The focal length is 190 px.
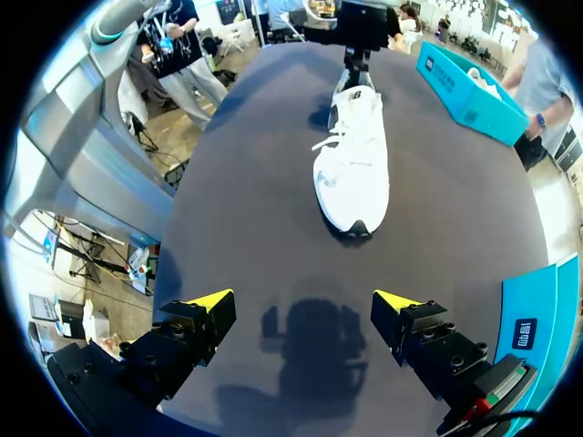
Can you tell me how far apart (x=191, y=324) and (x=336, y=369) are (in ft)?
0.73

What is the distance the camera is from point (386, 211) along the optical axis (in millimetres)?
270

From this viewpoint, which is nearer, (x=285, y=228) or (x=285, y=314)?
(x=285, y=314)

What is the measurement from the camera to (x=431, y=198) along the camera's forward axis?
0.27 m

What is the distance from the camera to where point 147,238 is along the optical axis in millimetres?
569

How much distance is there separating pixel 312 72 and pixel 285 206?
457 mm

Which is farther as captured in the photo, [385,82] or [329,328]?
[385,82]

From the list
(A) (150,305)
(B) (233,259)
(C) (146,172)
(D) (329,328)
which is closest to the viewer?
(D) (329,328)

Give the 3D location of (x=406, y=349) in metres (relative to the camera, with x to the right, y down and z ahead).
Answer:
(0.045, 0.055, 0.061)

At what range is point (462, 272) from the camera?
0.729ft

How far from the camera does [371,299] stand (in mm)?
229

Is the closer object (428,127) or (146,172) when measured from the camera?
(428,127)

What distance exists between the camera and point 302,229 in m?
0.27

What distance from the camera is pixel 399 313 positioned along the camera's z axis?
0.07 metres

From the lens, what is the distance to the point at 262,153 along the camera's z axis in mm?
330

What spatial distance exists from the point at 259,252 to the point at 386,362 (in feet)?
0.80

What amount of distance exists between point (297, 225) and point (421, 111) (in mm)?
423

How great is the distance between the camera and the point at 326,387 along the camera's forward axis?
18.9cm

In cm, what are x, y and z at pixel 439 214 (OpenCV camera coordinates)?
(22.4, -1.6, 26.0)

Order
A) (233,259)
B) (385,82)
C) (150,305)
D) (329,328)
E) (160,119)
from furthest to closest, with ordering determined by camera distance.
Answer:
1. (160,119)
2. (150,305)
3. (385,82)
4. (233,259)
5. (329,328)

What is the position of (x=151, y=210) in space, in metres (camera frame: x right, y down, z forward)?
(-0.531, -0.046, 0.510)

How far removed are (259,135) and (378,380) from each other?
470 millimetres

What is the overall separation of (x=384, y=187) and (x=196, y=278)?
0.30 meters
